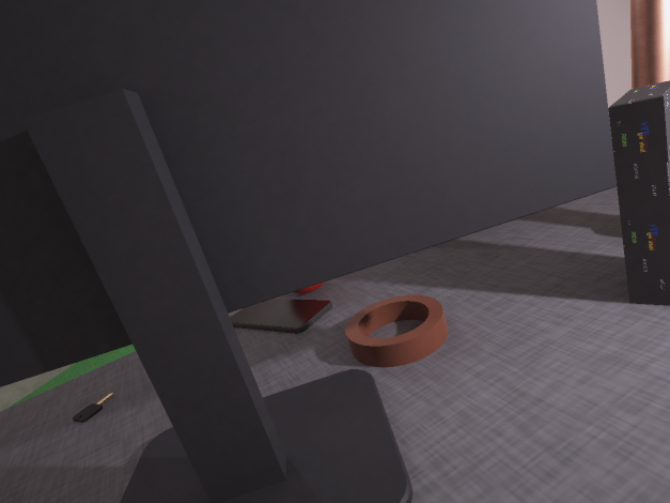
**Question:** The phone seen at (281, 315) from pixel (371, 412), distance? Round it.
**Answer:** About 27 cm.

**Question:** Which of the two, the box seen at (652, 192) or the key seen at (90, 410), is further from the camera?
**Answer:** The key.

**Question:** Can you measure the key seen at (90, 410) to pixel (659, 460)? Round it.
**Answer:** About 54 cm.

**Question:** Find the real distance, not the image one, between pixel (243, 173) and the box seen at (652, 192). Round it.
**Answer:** About 32 cm.

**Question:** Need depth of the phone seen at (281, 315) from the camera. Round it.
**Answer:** About 59 cm.

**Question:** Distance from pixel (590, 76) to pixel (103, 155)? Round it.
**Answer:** About 30 cm.

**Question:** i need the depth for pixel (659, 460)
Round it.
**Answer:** About 25 cm.

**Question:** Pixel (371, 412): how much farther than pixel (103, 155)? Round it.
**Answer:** About 11 cm.

